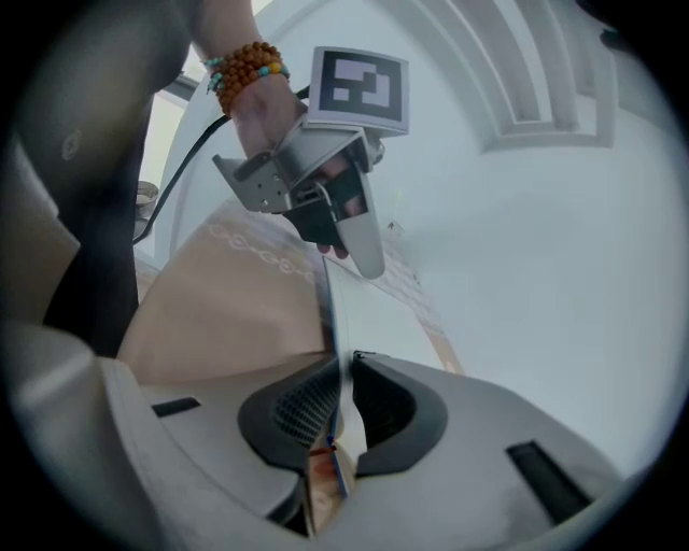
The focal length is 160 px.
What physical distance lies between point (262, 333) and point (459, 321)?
0.543 metres

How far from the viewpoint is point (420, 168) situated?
598mm

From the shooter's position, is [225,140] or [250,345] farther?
[225,140]

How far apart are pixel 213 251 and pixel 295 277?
74mm

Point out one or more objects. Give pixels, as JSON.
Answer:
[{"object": "notebook", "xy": [367, 312]}]

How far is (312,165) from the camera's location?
8.4 centimetres

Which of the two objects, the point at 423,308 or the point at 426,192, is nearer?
the point at 423,308

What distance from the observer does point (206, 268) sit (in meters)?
0.090

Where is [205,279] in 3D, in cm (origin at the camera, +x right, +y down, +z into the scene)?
(-9.2, 0.5, 8.5)

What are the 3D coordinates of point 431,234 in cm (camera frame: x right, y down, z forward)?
(37.3, -16.5, 64.8)

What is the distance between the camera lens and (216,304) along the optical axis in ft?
0.273

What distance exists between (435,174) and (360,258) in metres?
0.760

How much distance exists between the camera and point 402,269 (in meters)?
0.548

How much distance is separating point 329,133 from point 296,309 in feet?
0.410

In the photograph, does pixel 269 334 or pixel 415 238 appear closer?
pixel 269 334

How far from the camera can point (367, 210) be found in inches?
4.38

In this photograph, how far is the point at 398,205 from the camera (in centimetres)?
68.9

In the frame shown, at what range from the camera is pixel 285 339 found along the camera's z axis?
0.103 m
